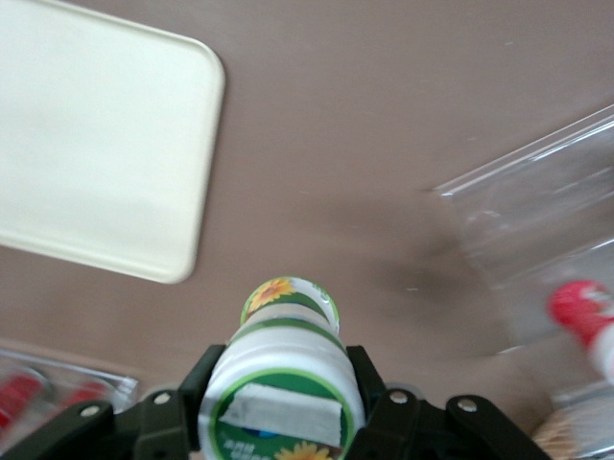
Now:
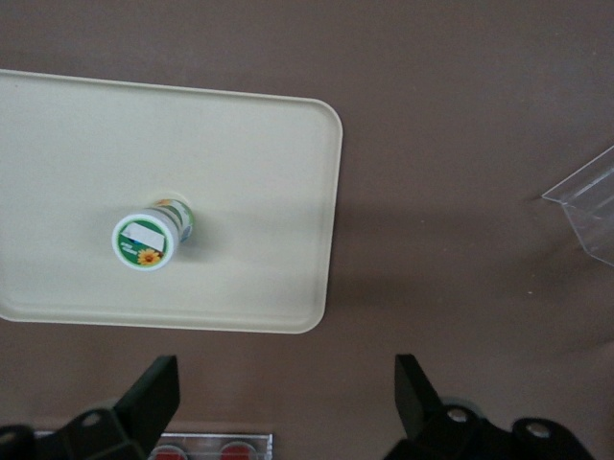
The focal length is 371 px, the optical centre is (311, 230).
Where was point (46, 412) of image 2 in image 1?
out of view
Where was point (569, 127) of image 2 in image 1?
[473, 120]
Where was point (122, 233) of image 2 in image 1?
out of view
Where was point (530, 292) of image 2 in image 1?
[411, 289]
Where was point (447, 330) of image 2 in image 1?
hidden
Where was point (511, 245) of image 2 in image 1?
[396, 236]
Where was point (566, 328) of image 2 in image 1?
[446, 334]
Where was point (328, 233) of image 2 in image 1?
[202, 186]
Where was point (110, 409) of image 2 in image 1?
on the gripper
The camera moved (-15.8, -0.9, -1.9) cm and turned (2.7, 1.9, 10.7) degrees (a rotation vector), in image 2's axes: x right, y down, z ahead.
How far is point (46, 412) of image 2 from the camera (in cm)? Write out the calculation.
In image 1: out of view, so can't triangulate
Estimated depth ≈ 46.4 cm
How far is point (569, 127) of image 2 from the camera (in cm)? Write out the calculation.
In image 1: (473, 120)
Lens distortion: small
Without the rotation = (473, 120) rotated by (-2.7, -1.9, -10.7) degrees = (436, 114)
Shift in x = 436 - 569 = -133 px
Pixels from centre = 436 - 311 = 125 px
Depth = (focal length · move right - pixels from centre · move ahead) / shift = (371 · (-15.8) - 125 · (-1.9)) / (-133) = (-5861.8 - (-237.5)) / (-133) = -5624.3 / (-133) = 42.3 cm
